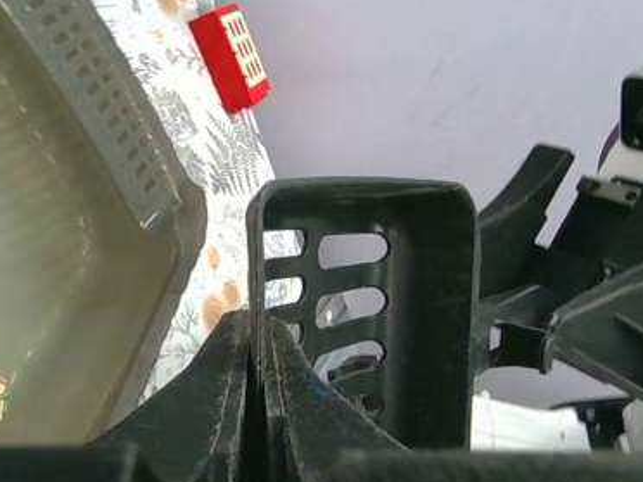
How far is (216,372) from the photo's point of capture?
0.10 m

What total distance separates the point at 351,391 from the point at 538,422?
0.47m

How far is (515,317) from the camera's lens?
0.27 m

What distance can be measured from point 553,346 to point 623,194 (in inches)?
5.22

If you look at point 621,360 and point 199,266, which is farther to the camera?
point 199,266

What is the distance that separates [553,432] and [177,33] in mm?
500

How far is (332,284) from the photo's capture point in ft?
0.60

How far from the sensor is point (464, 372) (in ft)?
0.65

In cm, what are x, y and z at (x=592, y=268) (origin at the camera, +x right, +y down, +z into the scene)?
(13.0, 1.4, 34.0)

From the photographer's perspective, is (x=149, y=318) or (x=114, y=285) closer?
(x=149, y=318)

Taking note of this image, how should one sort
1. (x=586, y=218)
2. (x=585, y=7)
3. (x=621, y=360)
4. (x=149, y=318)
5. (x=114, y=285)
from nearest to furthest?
(x=621, y=360) < (x=149, y=318) < (x=586, y=218) < (x=114, y=285) < (x=585, y=7)

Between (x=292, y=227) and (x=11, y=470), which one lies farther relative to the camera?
(x=292, y=227)

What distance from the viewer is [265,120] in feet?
2.62

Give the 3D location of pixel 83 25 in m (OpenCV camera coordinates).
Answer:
(-0.127, -0.115, 0.353)

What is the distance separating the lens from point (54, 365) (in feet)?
1.16

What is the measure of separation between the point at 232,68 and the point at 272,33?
12.5 cm

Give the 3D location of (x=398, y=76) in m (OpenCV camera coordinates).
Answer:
(0.082, -0.179, 0.751)

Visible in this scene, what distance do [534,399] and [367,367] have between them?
0.71 m

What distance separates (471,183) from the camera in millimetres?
765

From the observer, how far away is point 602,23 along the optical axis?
69.0cm

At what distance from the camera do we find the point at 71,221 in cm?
41.5

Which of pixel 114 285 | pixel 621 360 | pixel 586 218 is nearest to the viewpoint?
pixel 621 360

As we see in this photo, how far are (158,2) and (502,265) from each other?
42.3cm
